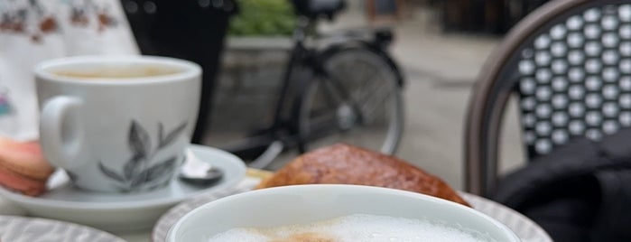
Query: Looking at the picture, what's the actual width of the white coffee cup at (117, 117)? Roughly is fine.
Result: 3 in
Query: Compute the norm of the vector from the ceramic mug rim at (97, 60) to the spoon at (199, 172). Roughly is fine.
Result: 4 in
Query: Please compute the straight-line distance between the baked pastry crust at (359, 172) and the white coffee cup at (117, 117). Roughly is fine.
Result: 6 in
